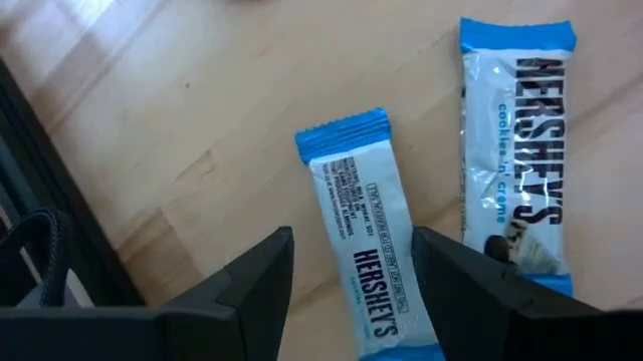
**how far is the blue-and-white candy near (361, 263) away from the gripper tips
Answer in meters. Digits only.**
0.01

